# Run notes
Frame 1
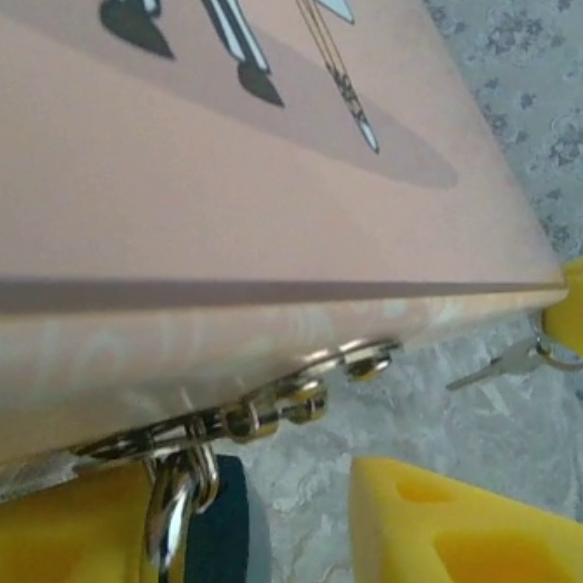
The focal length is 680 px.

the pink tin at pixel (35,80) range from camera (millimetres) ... 53
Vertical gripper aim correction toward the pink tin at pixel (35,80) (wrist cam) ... up
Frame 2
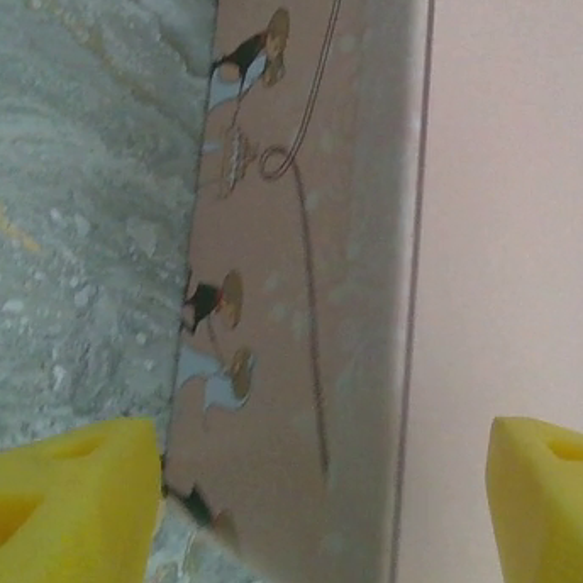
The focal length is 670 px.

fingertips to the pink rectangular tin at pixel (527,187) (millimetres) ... 63
